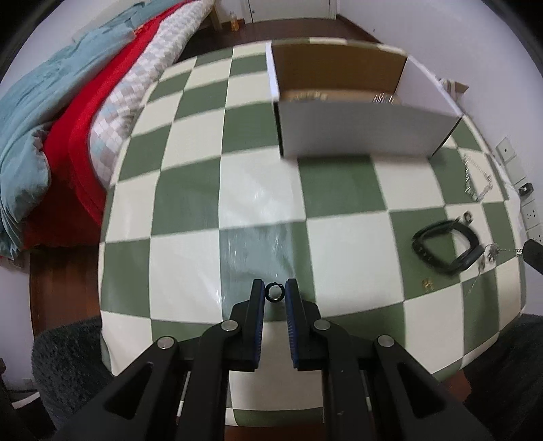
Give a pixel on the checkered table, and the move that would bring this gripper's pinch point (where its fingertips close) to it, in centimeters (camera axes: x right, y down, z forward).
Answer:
(190, 210), offset (-7.7, -5.3, 5.5)

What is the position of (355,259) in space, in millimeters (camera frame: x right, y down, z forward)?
(66, 23, 158)

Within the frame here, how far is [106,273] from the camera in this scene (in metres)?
0.175

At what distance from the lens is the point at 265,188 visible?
18.4 cm

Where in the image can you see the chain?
(492, 254)

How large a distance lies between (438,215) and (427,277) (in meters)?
0.064

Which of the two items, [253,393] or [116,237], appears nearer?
[253,393]

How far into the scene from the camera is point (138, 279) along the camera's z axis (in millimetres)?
170

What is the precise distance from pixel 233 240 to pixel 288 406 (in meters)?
0.152

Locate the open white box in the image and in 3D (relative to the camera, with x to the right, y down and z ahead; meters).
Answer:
[356,136], at (0.073, -0.083, 0.159)

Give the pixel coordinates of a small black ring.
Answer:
[274, 292]

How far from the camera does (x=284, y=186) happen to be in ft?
0.598

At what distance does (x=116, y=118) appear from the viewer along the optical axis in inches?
10.13

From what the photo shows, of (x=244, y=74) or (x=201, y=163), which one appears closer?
(x=201, y=163)

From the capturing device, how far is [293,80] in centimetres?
20.8

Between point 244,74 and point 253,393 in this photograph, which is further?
point 244,74

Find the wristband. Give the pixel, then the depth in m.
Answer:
[445, 248], 0.149 m

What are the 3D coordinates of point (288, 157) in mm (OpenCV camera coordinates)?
(14, -70, 189)

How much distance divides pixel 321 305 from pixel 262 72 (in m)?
0.310

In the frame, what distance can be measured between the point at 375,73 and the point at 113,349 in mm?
451

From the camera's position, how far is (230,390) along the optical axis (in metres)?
0.134

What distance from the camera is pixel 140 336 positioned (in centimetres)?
15.3
